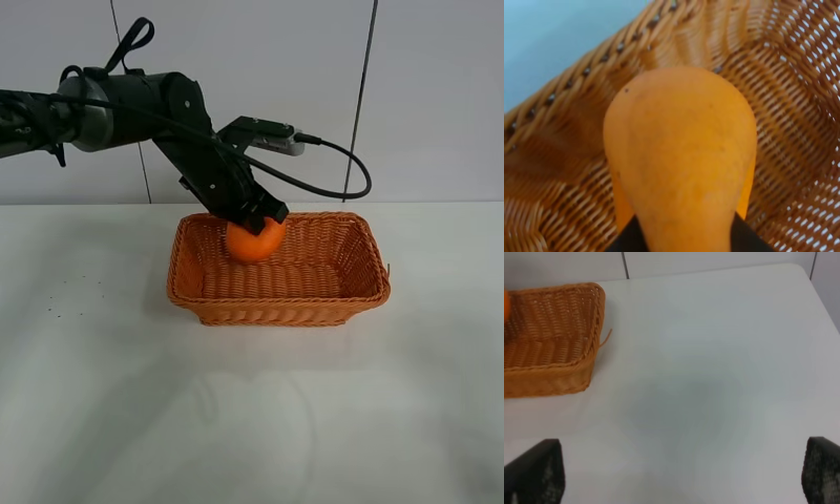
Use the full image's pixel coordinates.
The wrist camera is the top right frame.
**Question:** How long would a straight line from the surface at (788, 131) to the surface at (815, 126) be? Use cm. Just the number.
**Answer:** 2.3

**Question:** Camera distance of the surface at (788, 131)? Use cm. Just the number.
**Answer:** 25.5

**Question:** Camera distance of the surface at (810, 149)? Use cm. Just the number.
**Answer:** 25.6

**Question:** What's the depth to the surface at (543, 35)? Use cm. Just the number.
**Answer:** 24.6

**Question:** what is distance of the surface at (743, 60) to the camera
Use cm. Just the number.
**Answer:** 25.5

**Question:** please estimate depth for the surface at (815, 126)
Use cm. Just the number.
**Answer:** 25.8

